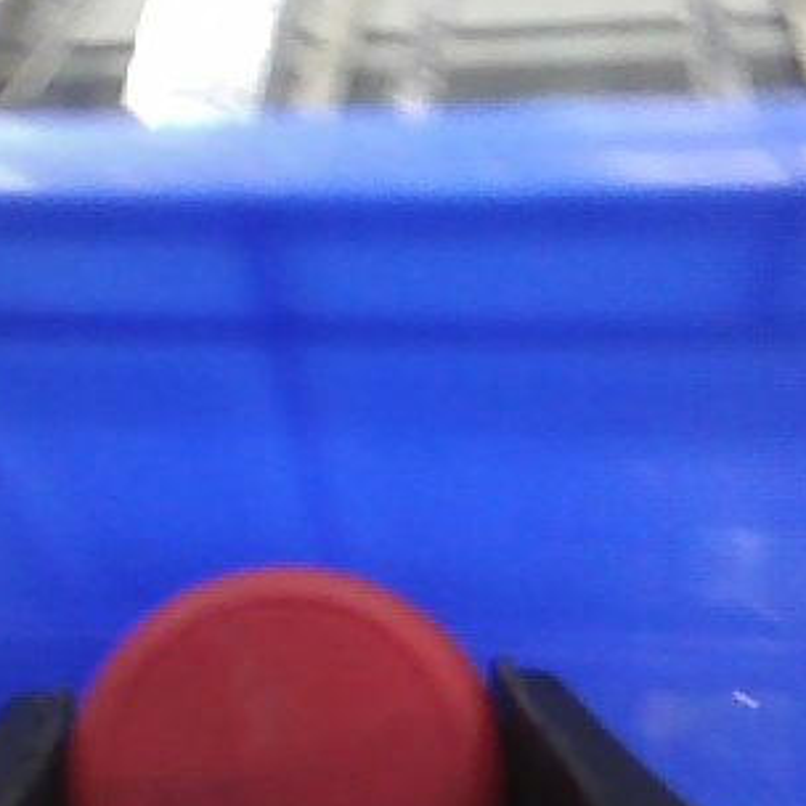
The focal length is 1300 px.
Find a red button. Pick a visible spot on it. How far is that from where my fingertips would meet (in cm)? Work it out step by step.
Where the fingertips would meet: at (283, 779), depth: about 11.7 cm
Red button: at (285, 751), depth: about 10.4 cm
Ahead = object depth - fingertip depth = 10.4 - 11.7 = -1.3 cm
Right of the fingertips: about 0.0 cm
Down from the fingertips: about -0.6 cm
Distance = sqrt(ahead^2 + right^2 + down^2) = sqrt((-1.3)^2 + 0.0^2 + (-0.6)^2) = 1.4 cm
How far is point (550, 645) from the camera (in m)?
0.281
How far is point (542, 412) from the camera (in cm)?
21.6
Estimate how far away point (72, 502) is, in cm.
26.0
